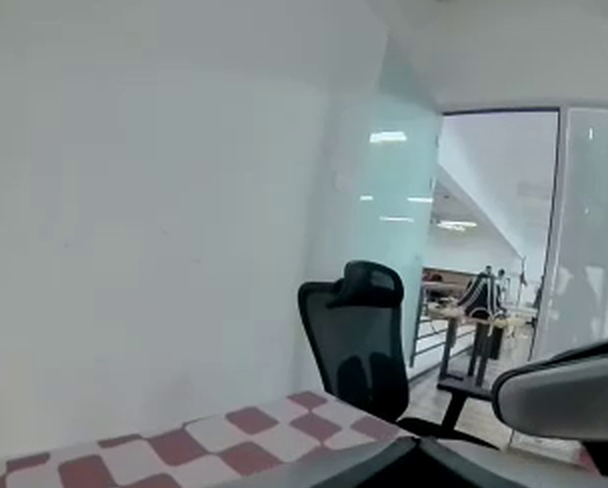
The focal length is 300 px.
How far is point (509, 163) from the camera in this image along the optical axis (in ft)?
5.971

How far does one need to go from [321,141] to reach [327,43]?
1.501ft

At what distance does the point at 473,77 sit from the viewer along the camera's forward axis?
70.58 inches

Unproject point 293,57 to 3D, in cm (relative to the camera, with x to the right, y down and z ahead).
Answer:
(-8.3, -76.1, 120.7)

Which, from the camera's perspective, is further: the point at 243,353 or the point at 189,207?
the point at 243,353

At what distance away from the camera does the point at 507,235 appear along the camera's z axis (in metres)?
1.928

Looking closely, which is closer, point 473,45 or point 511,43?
point 511,43

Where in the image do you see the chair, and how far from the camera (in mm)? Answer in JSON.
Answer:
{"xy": [359, 347], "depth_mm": 1054}

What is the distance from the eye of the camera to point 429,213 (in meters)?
2.055

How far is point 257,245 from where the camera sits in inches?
47.83

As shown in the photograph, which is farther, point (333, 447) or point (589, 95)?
point (589, 95)

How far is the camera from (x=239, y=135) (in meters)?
1.119

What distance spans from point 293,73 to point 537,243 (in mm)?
1932

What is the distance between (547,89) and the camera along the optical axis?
1.456 m

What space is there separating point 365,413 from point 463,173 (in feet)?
6.938

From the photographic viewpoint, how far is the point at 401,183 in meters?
1.811

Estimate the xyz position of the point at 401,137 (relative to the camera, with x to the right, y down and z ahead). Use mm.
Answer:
(552, -668, 1752)

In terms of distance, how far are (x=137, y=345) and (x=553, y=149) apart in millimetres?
2446
